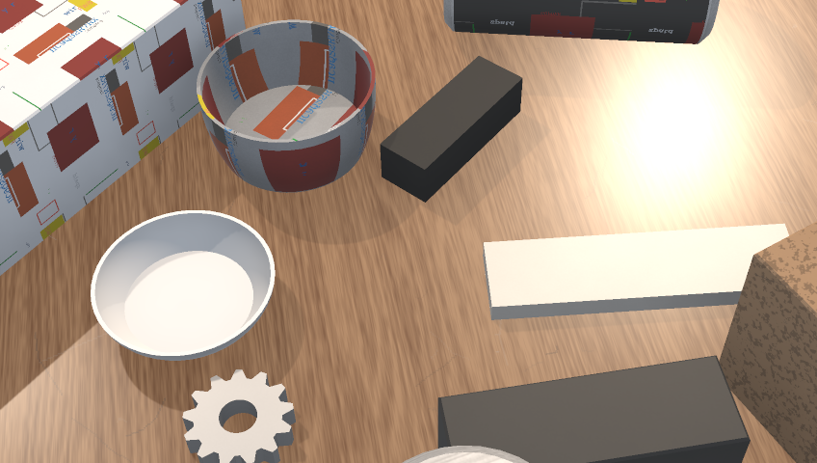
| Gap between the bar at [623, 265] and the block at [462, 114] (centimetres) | 3.7cm |
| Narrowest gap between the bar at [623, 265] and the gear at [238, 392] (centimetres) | 8.5cm |
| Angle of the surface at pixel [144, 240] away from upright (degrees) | 30 degrees |
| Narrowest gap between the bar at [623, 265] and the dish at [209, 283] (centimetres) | 8.3cm |
